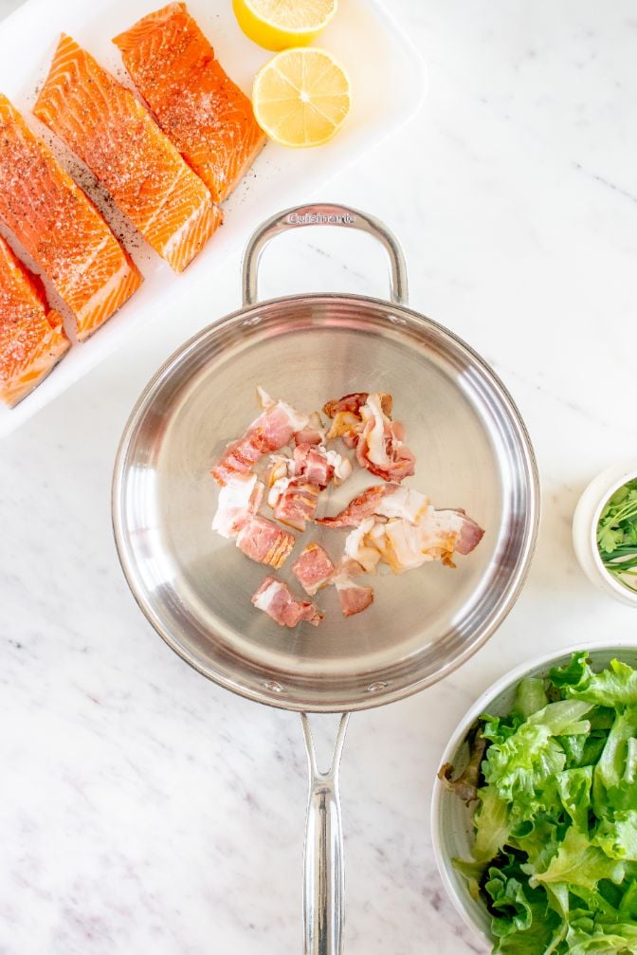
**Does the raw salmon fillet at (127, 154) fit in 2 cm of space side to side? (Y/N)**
N

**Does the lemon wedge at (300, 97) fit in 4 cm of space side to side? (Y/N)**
N

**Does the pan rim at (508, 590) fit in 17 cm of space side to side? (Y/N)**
N

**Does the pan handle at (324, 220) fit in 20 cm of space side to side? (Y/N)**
Y

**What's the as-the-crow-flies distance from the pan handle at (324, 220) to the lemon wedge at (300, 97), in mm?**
100 mm

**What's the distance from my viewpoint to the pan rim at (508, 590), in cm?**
79.8 cm

